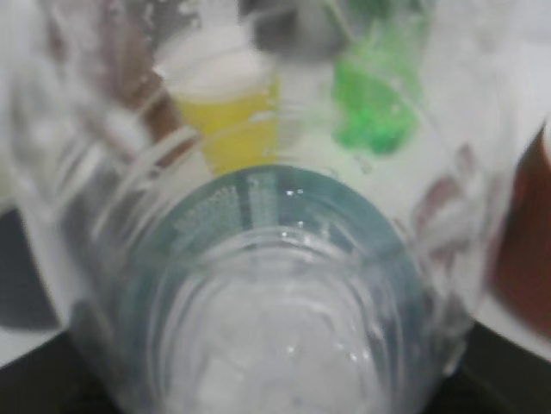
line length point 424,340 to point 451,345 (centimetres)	0.5
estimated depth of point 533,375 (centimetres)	6.2
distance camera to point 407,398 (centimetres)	8.3
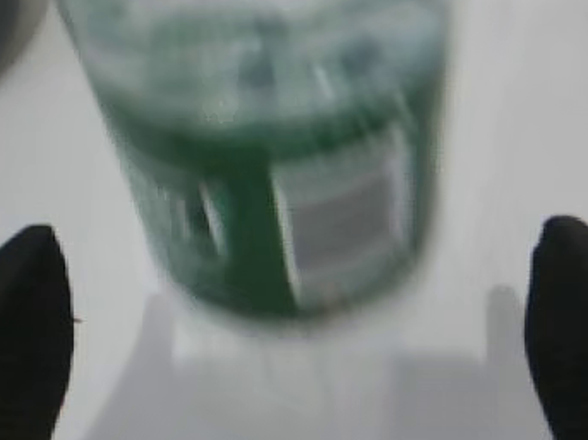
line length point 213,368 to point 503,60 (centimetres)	8.7
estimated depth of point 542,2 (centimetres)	18.3
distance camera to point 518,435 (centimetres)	13.4
